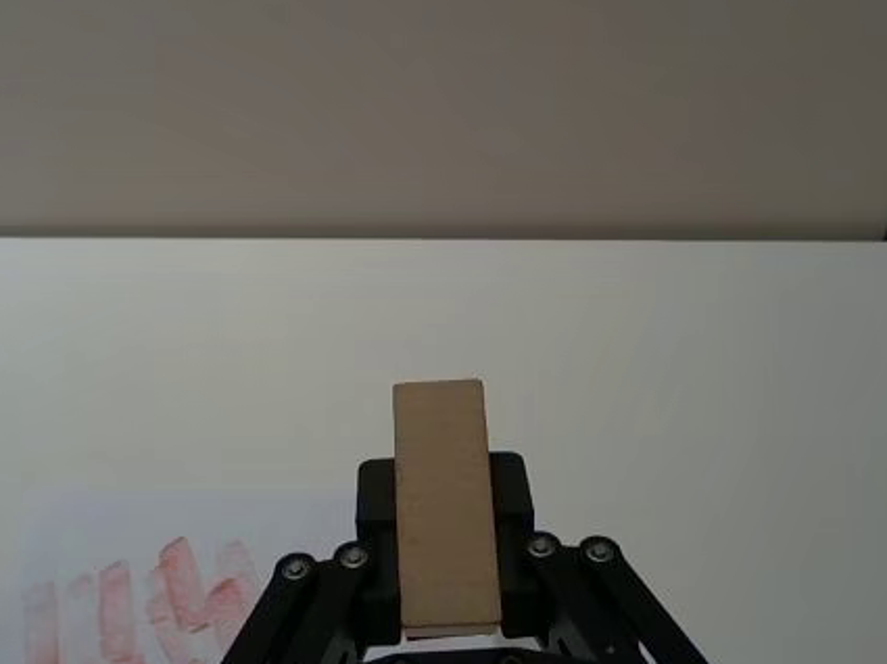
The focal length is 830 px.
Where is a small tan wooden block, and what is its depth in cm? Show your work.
Position in the image: (443, 468)
Edges: (439, 383), (452, 633)
Span in pixels = sqrt((452 - 439)^2 + (633 - 383)^2) = 250 px
Real span ≈ 4.6 cm
Distance from the camera = focal length * real span / span in pixels = 830 * 4.6 / 250 = 15.3 cm
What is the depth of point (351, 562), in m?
0.145
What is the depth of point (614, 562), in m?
0.141
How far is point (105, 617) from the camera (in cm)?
31.3
